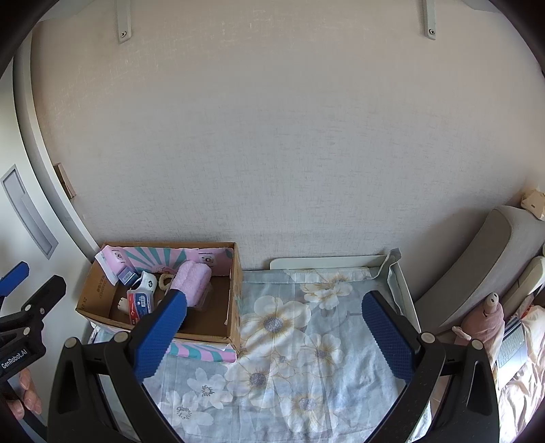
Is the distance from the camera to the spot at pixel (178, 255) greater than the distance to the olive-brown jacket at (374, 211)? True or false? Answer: I'd need a view that shows the olive-brown jacket, and this one doesn't.
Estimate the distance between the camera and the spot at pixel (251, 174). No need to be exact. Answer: 28 centimetres
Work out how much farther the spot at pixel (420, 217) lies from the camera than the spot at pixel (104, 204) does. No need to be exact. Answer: 5 centimetres
